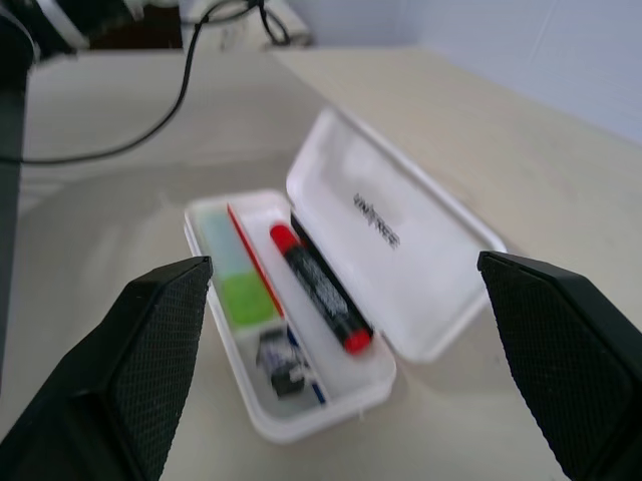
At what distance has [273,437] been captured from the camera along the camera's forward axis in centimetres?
19.7

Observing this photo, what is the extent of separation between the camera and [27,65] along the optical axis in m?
0.284

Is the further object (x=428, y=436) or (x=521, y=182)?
(x=521, y=182)

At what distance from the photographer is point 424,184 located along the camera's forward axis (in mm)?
233

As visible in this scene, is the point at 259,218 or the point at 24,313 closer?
the point at 24,313

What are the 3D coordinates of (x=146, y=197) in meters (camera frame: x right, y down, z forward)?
(-0.150, -0.038, 0.351)

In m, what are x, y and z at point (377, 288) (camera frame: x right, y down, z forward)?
(0.040, 0.030, 0.251)

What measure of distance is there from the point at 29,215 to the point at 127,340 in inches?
12.91

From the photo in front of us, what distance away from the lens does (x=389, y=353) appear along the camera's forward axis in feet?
0.763

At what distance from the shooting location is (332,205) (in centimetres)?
29.9

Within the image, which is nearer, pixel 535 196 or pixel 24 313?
pixel 24 313

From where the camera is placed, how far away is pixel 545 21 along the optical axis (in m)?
0.664

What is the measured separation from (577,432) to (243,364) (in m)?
0.186

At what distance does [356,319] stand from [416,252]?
5.5 cm

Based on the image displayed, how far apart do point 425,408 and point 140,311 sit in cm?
19.6

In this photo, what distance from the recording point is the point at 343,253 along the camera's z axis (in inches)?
11.13

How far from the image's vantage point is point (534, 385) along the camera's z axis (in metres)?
0.077

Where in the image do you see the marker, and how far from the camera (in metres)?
[315,286], 0.263 metres
